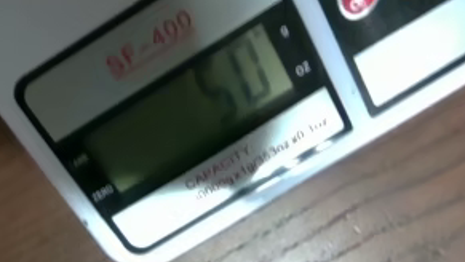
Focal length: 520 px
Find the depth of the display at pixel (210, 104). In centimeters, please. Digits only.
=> 13.0
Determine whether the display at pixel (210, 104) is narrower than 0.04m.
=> Yep
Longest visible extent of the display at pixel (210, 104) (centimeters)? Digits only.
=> 5.2
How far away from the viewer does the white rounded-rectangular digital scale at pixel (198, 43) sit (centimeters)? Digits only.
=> 12.5
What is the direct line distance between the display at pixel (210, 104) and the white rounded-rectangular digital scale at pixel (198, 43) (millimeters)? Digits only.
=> 15
